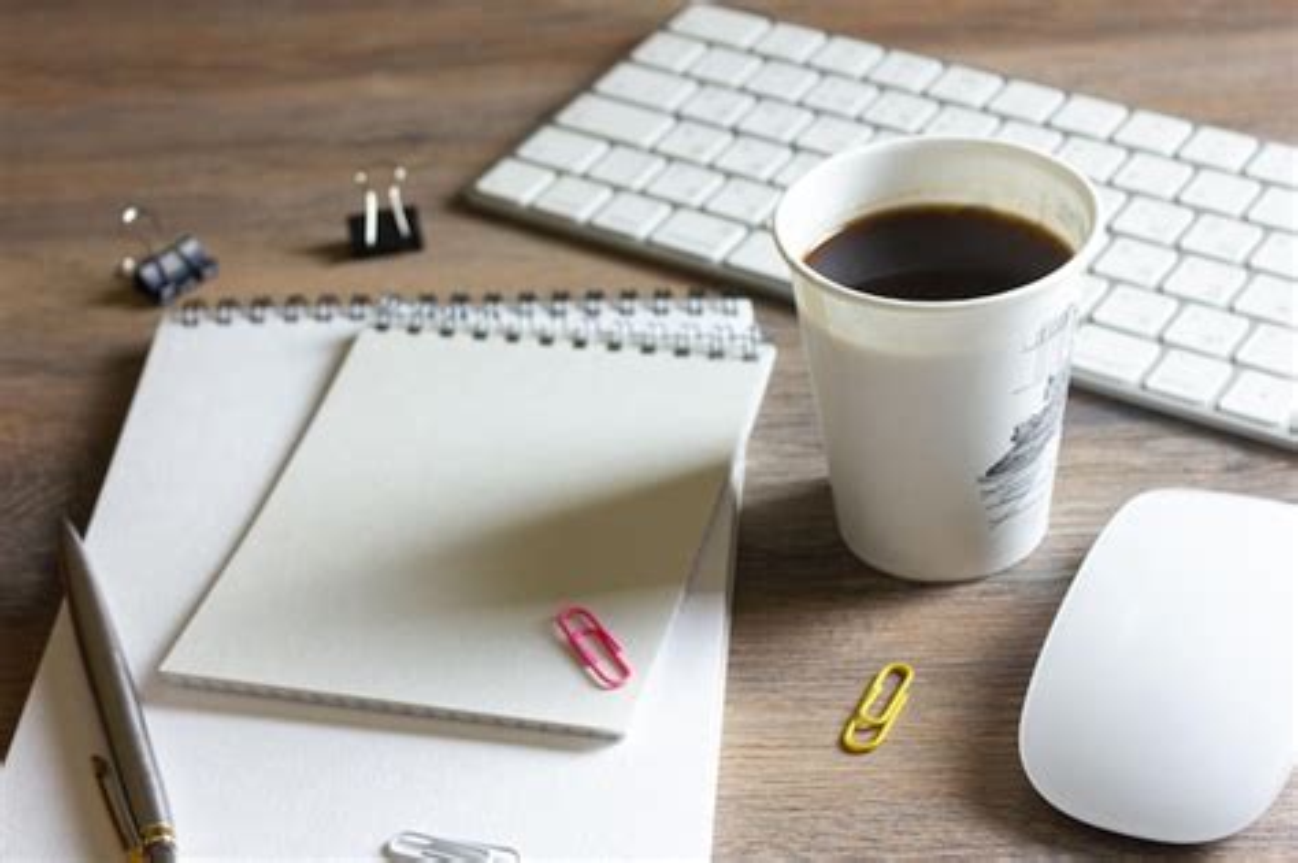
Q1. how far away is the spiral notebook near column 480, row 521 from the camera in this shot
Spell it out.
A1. Twenty-eight inches

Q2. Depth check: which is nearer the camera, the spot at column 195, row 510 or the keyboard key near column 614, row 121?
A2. The spot at column 195, row 510

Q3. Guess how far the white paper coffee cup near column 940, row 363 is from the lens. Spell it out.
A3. Twenty-five inches

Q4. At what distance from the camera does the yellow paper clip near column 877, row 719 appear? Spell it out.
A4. Twenty-six inches

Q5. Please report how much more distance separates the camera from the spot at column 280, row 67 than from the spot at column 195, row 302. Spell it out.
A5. Five inches

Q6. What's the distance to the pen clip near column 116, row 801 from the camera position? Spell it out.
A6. Twenty-six inches

